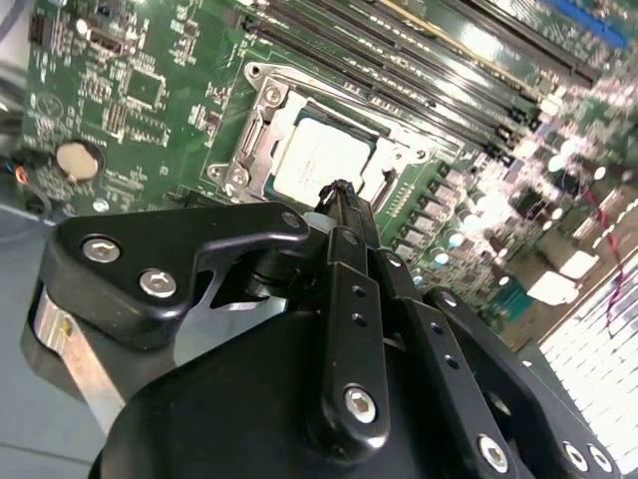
How much more depth does the point at 29,209 have than the point at 329,432?
A: 6.0 inches
B: 10.3 inches

A

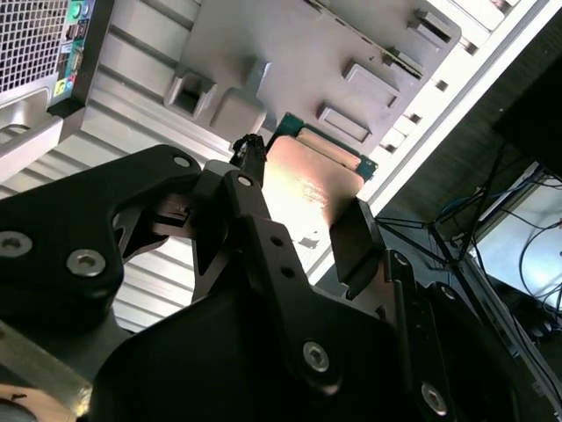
How much more depth does the point at 99,116 have than the point at 445,395?
A: 11.7 inches
B: 23.3 inches
C: 46.6 inches
D: 93.2 inches

A

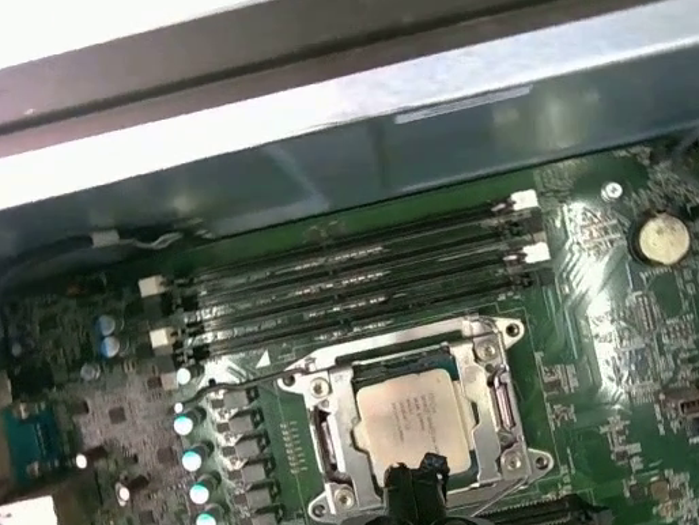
How much more depth does the point at 401,446 have than the point at 0,128?
A: 5.3 inches
B: 10.8 inches

A

